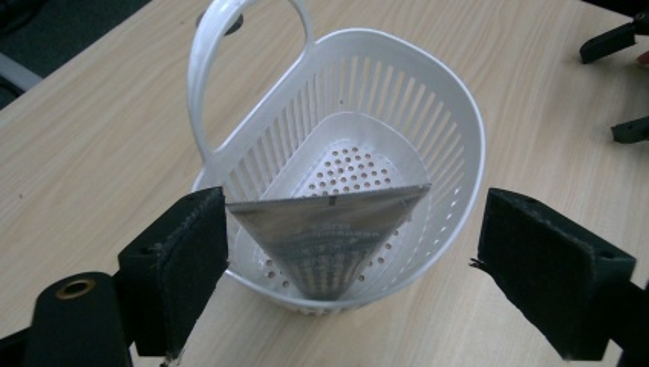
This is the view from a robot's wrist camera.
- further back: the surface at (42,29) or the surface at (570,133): surface at (42,29)
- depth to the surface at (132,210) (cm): 25
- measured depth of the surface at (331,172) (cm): 27
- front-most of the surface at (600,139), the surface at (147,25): surface at (600,139)
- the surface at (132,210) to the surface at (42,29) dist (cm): 153
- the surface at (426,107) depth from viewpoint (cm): 21
